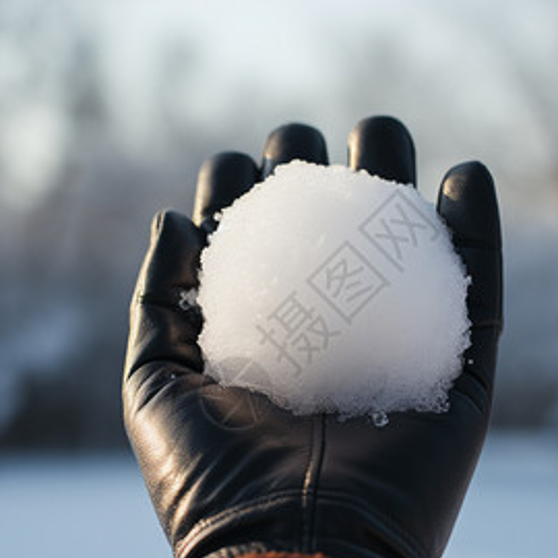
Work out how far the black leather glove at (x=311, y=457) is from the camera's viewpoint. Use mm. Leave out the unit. 425
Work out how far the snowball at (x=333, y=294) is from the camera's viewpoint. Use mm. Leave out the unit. 467
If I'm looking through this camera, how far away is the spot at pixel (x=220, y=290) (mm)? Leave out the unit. 479
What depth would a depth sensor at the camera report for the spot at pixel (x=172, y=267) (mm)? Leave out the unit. 493
